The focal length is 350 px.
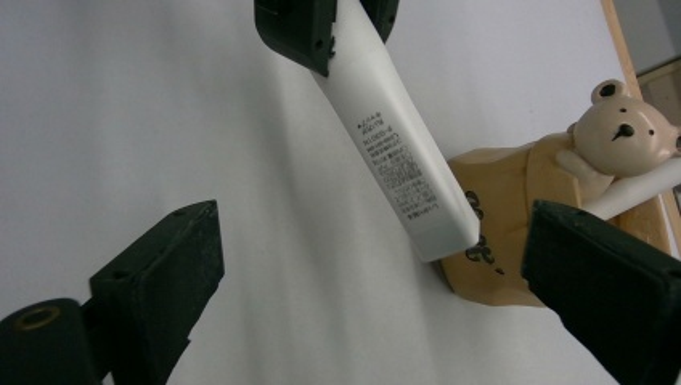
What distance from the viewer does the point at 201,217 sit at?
0.080m

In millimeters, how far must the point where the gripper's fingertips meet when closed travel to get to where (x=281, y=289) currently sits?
55

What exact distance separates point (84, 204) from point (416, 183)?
11.2 centimetres

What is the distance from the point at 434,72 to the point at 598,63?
232 millimetres

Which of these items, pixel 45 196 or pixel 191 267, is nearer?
pixel 191 267

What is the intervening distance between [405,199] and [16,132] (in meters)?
0.129

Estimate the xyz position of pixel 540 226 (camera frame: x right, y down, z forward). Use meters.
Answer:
(0.046, 0.008, 0.080)

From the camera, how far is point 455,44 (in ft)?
0.774

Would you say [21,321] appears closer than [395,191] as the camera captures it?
Yes

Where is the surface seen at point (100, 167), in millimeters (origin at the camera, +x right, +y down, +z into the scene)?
(-85, -9, 123)

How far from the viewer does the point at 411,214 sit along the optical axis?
110 mm

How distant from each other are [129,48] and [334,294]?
13.2 centimetres

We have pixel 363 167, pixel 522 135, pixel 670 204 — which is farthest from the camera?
pixel 670 204

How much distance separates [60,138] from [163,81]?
0.138 ft

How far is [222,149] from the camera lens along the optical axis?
0.145 meters

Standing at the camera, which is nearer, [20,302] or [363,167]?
[20,302]

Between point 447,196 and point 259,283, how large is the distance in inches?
3.21

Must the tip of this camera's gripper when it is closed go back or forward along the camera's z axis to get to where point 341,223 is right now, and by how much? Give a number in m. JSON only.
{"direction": "forward", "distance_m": 0.052}

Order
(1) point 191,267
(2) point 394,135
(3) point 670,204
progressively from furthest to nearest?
1. (3) point 670,204
2. (2) point 394,135
3. (1) point 191,267

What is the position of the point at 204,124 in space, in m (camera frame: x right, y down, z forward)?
(-0.056, -0.029, 0.144)

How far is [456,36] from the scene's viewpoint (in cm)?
23.9

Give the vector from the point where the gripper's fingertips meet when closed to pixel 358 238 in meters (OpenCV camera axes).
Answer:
(0.000, 0.013, 0.055)

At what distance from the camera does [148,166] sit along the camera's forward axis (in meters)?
0.131

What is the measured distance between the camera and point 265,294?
0.141 m

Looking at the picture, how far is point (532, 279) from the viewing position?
85 mm

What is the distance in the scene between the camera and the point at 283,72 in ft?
0.550

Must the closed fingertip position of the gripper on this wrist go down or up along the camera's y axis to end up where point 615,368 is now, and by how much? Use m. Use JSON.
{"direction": "down", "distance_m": 0.024}
